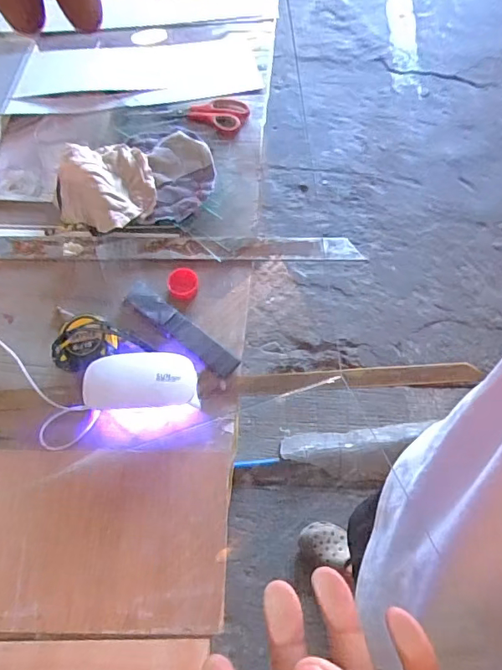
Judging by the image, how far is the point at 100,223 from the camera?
0.684 meters

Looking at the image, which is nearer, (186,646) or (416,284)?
(186,646)

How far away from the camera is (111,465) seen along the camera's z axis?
21.81 inches

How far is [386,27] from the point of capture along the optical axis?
222.2 cm

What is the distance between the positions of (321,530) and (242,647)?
0.325 metres

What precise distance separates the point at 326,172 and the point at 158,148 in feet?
3.920

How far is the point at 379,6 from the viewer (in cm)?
231.7

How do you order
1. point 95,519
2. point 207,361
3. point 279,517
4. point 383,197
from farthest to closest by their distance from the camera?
point 383,197
point 279,517
point 207,361
point 95,519

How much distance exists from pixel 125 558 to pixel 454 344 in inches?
49.51

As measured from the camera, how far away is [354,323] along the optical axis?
1527 mm

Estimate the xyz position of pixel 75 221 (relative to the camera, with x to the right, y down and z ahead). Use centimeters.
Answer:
(-25.6, -16.6, 71.1)

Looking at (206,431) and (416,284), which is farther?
(416,284)

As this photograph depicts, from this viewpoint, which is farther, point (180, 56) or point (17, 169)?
point (180, 56)

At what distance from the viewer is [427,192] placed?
1763 millimetres

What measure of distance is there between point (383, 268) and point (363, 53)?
114.0cm

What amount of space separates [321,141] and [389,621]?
6.223 ft

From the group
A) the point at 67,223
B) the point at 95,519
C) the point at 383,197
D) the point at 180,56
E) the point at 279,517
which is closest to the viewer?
the point at 95,519

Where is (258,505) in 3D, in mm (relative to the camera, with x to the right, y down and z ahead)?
(21, 442, 1250)

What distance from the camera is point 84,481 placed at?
54.6 cm

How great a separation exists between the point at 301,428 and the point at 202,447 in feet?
2.692

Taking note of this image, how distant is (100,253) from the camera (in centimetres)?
68.6

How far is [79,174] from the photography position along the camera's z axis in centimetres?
70.2

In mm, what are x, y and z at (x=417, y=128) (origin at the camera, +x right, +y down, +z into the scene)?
(648, -804, 1894)
